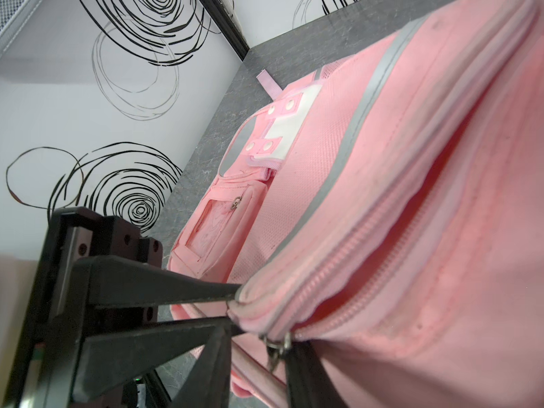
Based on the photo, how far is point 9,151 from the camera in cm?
38.8

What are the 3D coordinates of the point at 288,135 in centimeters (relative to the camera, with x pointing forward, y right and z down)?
(24.3, 1.6, -6.8)

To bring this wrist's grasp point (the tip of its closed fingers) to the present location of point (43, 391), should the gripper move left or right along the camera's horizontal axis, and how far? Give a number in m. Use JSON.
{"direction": "left", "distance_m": 0.076}

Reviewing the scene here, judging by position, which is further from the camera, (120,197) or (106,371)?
(120,197)

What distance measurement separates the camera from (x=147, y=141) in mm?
556

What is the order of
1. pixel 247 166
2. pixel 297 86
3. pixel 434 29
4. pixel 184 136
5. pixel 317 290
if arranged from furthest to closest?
pixel 184 136, pixel 297 86, pixel 247 166, pixel 434 29, pixel 317 290

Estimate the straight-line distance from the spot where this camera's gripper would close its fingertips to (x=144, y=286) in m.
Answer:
0.051

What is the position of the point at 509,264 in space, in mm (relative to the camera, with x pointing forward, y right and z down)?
(73, 71, 17)

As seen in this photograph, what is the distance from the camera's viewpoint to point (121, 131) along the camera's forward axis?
1.684 ft

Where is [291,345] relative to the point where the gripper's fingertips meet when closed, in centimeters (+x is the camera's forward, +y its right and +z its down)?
(-1.7, 1.4, -0.5)

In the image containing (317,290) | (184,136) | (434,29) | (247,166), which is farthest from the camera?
(184,136)

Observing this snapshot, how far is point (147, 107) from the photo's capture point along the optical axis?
54.6 cm

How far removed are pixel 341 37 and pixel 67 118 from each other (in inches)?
22.30

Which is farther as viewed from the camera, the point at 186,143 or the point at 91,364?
the point at 186,143

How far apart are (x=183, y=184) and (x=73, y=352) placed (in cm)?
48.3

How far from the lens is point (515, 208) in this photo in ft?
0.246

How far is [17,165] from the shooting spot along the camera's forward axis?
1.307 ft

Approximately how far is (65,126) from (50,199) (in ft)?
0.477

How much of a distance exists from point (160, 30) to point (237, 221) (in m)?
0.585

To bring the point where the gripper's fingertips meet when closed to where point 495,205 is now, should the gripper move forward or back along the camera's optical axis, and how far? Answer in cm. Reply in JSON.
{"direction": "back", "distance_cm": 1.8}

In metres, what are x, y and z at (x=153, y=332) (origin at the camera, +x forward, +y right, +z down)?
(0.093, -0.050, 0.051)

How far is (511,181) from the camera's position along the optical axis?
77 millimetres

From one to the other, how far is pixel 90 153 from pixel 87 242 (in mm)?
493

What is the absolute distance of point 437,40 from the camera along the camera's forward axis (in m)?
0.110

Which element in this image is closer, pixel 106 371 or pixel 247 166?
pixel 106 371

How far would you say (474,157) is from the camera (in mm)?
79
